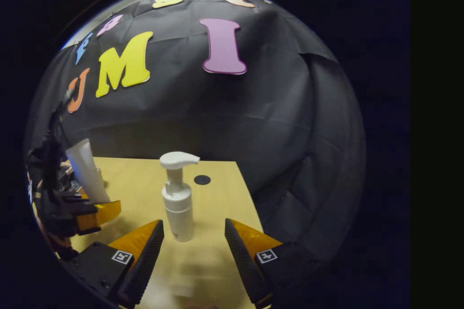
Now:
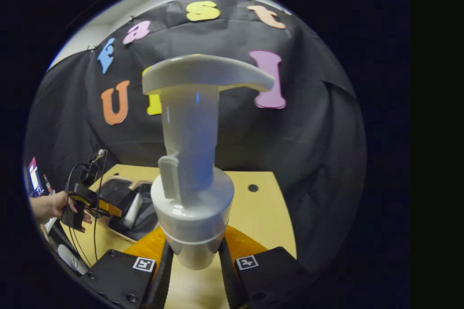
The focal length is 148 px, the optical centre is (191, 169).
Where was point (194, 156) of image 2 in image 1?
moved
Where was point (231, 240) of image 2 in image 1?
on the gripper
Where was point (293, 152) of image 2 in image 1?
[264, 134]
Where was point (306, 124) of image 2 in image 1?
[279, 99]
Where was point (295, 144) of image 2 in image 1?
[266, 124]
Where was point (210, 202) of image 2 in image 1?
moved
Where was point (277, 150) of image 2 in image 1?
[242, 131]
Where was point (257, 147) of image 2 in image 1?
[215, 128]
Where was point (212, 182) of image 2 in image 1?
moved
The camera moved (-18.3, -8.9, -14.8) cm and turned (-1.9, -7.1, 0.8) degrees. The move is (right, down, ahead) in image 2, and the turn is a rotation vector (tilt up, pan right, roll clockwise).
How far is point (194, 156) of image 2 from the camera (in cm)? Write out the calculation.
In image 1: it moved, so can't triangulate
Estimated depth ≈ 6.1 cm
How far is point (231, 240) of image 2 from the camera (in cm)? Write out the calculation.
In image 1: it moves with the camera, so can't triangulate
Estimated depth ≈ 10.3 cm
